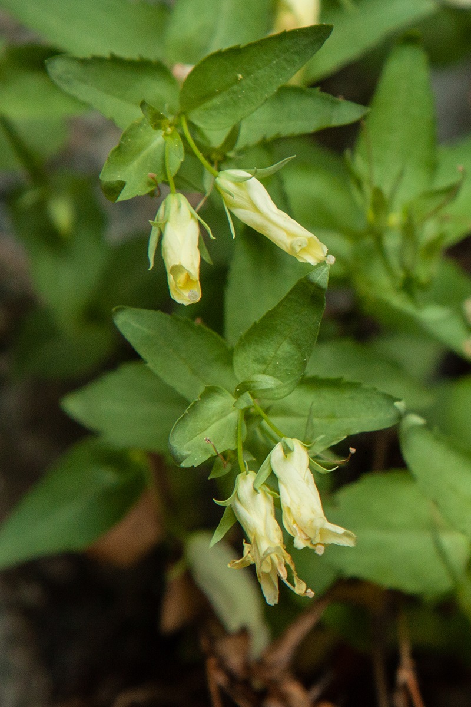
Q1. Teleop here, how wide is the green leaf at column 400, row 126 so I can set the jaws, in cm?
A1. about 1.4 centimeters

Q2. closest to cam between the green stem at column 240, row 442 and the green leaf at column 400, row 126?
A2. the green stem

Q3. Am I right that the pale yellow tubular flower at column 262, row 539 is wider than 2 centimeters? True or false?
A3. false

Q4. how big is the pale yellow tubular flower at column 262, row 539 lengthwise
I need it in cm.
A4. about 1.8 centimeters

